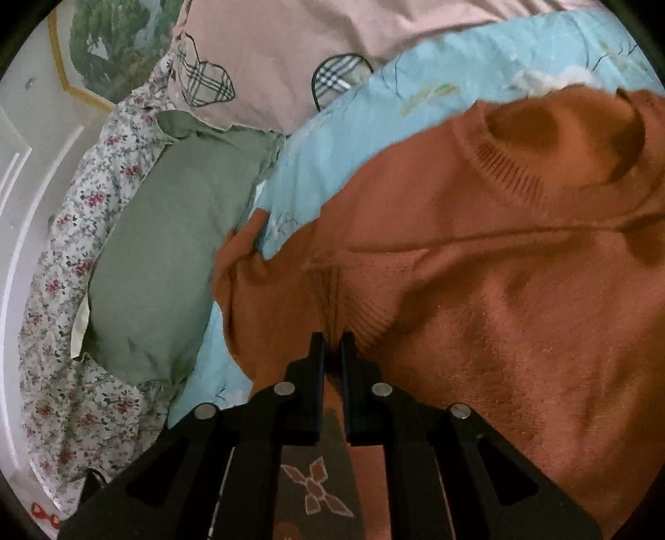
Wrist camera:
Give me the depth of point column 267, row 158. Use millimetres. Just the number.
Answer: 472
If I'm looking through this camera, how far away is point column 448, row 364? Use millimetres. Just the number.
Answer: 115
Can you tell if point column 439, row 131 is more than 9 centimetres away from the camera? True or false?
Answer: true
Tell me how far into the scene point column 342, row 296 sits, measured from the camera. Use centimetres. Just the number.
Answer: 16.5
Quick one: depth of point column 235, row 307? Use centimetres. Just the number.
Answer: 34.2
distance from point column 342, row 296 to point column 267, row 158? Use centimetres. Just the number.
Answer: 41.8
